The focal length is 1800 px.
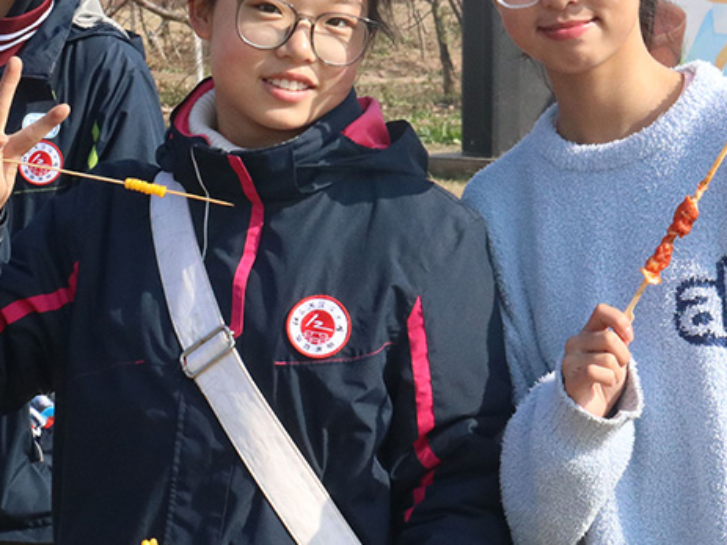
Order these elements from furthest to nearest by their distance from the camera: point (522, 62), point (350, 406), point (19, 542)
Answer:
1. point (522, 62)
2. point (19, 542)
3. point (350, 406)

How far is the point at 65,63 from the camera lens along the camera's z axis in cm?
243

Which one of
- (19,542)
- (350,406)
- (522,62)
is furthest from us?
(522,62)

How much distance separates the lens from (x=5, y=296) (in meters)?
1.75

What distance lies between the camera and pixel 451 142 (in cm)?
1220

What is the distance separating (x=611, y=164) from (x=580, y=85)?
3.6 inches

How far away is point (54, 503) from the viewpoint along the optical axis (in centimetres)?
176

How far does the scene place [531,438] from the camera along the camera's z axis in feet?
5.27

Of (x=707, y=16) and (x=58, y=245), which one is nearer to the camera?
(x=58, y=245)

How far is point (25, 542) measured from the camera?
2381 millimetres

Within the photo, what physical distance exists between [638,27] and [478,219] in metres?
0.25

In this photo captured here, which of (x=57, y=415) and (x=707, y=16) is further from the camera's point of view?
(x=707, y=16)

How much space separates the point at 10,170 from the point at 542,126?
1.80ft

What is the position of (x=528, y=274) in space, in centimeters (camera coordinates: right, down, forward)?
(16, 0, 175)

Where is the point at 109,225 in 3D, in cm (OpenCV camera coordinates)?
(-25, -5, 177)

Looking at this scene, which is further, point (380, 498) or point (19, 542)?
point (19, 542)

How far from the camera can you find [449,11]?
18.7 m

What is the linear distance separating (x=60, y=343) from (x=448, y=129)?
36.9ft

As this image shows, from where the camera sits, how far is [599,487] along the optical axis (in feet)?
5.17

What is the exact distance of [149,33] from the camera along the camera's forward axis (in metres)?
17.7

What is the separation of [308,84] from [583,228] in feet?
0.98

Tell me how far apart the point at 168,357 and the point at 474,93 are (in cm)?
890

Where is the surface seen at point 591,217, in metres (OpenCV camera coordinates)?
(0.22, -0.05, 1.72)
